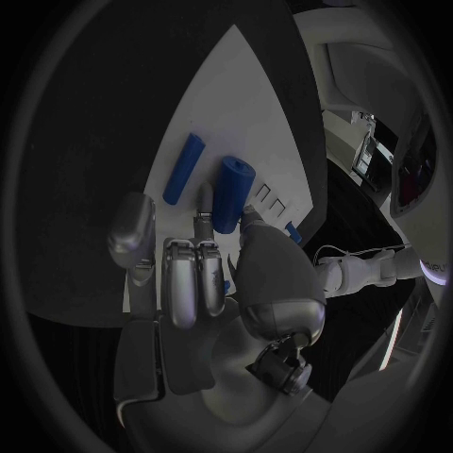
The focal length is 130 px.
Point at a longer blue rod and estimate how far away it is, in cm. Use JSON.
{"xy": [184, 169], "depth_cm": 9.0}
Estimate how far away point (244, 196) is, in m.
0.118
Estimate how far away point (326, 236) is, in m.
1.099
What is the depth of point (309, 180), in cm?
22.7
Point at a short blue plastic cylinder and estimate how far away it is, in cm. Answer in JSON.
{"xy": [230, 192], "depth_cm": 11.2}
